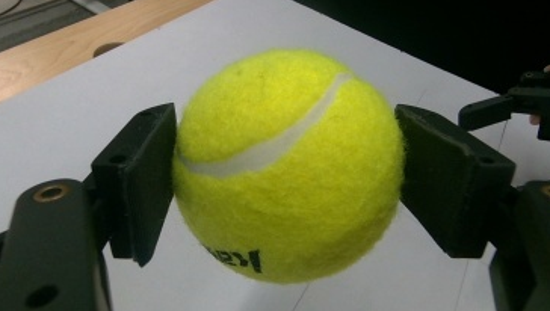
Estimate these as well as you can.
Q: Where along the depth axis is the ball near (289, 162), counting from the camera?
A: Measured from the camera, the ball near (289, 162) is 6.4 cm away.
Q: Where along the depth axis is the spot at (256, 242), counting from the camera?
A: Measured from the camera, the spot at (256, 242) is 6.8 cm away.
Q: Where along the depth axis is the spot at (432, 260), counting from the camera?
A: Measured from the camera, the spot at (432, 260) is 25.3 cm away.
